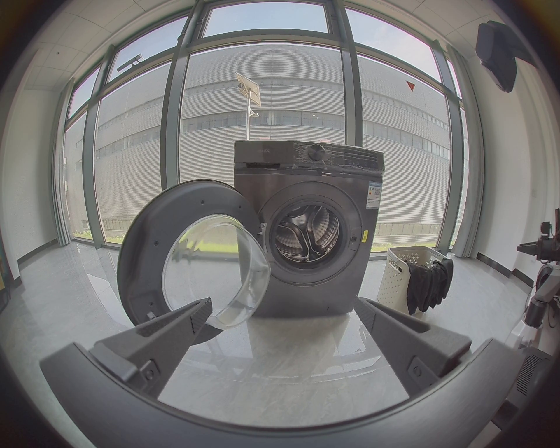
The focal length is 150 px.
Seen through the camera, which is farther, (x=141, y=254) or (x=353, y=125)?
(x=353, y=125)

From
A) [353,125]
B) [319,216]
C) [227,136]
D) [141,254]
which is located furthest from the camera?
[227,136]

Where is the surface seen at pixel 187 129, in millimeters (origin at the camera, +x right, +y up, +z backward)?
(-792, 811, -1042)

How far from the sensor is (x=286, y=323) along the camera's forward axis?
70.3 centimetres

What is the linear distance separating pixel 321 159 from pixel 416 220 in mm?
1541

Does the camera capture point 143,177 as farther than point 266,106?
Yes

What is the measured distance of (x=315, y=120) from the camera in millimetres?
1038

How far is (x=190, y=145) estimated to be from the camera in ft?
3.554

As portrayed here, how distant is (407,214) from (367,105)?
109.6 centimetres

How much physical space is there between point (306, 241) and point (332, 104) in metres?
1.155

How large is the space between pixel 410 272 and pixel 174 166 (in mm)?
1730

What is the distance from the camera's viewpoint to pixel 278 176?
0.523 m

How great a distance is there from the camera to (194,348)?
0.511 metres

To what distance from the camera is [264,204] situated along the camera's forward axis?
554 millimetres

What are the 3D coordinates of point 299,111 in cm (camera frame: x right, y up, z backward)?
(15.5, 88.4, -101.8)

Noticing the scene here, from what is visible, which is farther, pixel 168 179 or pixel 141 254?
pixel 168 179

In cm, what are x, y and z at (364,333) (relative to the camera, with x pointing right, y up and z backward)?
(42.8, -55.2, -59.9)

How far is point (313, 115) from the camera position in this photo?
3.366 ft

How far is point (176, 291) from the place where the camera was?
0.262 m

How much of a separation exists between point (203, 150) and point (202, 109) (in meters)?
0.371

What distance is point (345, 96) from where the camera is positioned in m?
0.954

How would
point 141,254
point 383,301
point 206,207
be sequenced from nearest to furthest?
1. point 141,254
2. point 206,207
3. point 383,301

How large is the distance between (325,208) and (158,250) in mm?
535
